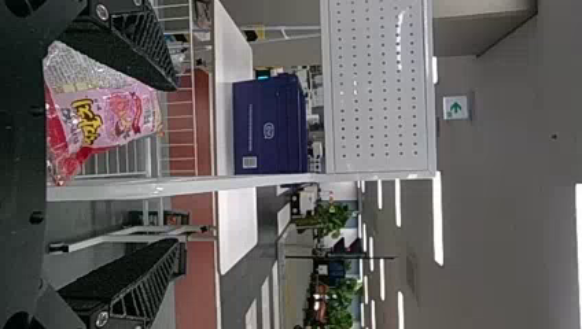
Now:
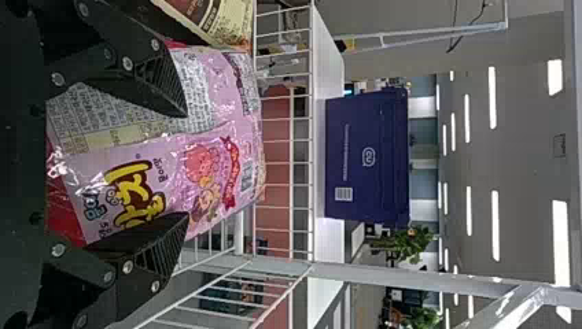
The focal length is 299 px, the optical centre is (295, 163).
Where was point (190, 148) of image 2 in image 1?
[112, 96]
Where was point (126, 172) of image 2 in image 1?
[81, 103]
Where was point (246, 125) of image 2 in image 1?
[145, 87]
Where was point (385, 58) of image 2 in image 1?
[293, 48]
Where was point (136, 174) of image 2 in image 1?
[86, 105]
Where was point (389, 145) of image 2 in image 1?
[284, 121]
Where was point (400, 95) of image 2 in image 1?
[291, 80]
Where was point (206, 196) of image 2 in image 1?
[122, 122]
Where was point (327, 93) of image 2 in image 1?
[233, 77]
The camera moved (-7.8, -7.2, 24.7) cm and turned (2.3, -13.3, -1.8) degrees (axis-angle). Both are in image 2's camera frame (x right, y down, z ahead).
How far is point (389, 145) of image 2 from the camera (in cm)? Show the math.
In image 1: (284, 121)
Lens distortion: small
With the camera's turn undone = (284, 121) rotated by (-2.3, 13.3, 1.8) degrees = (355, 133)
Disparity in x = 355 - 389 = -34 px
Pixels from centre = 355 - 295 = 60 px
Depth = (focal length · move right - pixels from centre · move ahead) / disparity = (299 · (-7.8) - 60 · 24.7) / (-34) = (-2332.2 - 1482) / (-34) = -3814.2 / (-34) = 112.2 cm
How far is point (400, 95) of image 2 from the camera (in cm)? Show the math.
In image 1: (291, 80)
Lens distortion: small
With the camera's turn undone = (291, 80) rotated by (-2.3, 13.3, 1.8) degrees = (364, 92)
Disparity in x = 364 - 400 = -36 px
Pixels from centre = 364 - 295 = 69 px
Depth = (focal length · move right - pixels from centre · move ahead) / disparity = (299 · (-7.8) - 69 · 24.7) / (-36) = (-2332.2 - 1704.3) / (-36) = -4036.5 / (-36) = 112.1 cm
